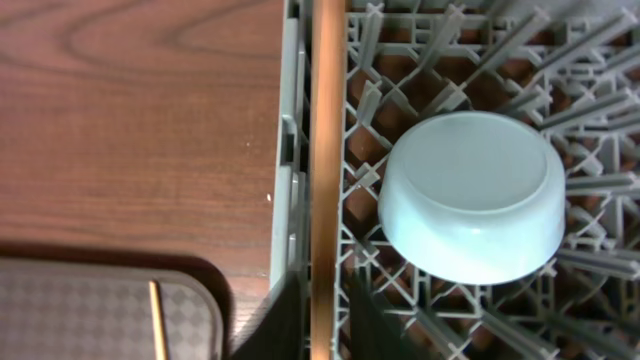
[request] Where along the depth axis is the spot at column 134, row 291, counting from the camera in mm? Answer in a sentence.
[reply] The camera is separated from the spot at column 134, row 291 by 290 mm.
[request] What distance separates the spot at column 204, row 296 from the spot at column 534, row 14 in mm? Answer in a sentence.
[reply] The spot at column 534, row 14 lies at a distance from the spot at column 204, row 296 of about 330 mm.
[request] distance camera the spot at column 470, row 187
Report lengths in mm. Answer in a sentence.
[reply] The distance from the camera to the spot at column 470, row 187 comes out to 180 mm.
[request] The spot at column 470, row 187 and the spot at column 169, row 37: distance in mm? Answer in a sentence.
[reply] Measured in 3D, the distance from the spot at column 470, row 187 to the spot at column 169, row 37 is 302 mm.
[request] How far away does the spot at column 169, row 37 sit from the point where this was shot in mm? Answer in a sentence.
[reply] Relative to the camera, the spot at column 169, row 37 sits at a depth of 315 mm.
